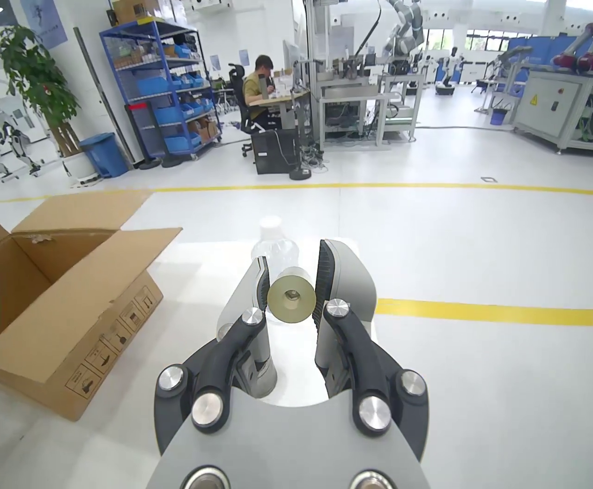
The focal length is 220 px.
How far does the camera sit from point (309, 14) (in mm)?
2826

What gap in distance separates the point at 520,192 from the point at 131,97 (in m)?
4.579

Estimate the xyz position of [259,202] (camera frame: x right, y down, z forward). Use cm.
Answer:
(-31.5, -40.0, 215.0)

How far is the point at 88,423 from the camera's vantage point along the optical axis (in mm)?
285

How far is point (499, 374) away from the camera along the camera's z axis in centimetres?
85.3

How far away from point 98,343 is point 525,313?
158.8 cm

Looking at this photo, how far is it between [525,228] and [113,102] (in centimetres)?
454.2

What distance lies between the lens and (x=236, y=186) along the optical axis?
2.518 m

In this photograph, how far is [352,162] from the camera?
108.68 inches

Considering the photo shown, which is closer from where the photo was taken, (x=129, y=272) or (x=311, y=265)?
(x=129, y=272)

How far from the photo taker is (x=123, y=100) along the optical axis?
2.897m

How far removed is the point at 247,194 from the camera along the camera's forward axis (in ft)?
7.641

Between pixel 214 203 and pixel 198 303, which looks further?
pixel 214 203

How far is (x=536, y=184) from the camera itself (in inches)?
77.03

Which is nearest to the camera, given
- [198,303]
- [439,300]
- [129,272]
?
[129,272]

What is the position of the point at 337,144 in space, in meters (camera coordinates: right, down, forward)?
(0.698, -1.566, 3.458)

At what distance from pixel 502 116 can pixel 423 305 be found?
4.572m

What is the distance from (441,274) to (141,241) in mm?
1420

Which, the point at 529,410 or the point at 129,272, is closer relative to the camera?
the point at 129,272

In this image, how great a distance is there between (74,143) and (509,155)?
5.471m

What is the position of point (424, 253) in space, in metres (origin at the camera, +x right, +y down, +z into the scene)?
(0.820, 0.055, 1.389)

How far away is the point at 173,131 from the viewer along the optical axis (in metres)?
3.227

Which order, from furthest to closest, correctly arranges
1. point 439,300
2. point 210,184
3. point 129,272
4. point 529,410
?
1. point 210,184
2. point 439,300
3. point 529,410
4. point 129,272
